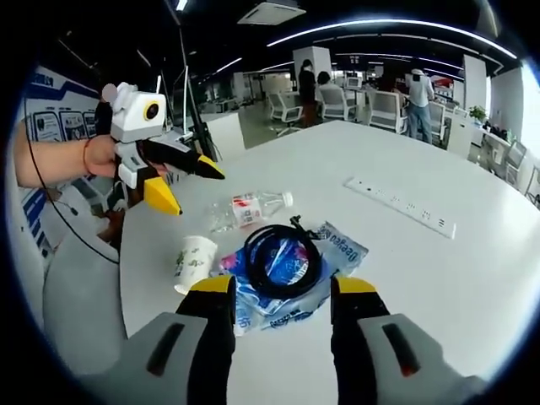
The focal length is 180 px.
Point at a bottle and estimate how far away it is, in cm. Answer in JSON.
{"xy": [245, 210], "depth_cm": 31.9}
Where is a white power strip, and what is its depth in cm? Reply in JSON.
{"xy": [423, 215], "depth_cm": 28.9}
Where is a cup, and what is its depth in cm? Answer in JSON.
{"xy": [197, 252], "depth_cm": 23.1}
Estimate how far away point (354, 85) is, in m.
2.832
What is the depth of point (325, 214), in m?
0.346
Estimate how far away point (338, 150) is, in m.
0.599
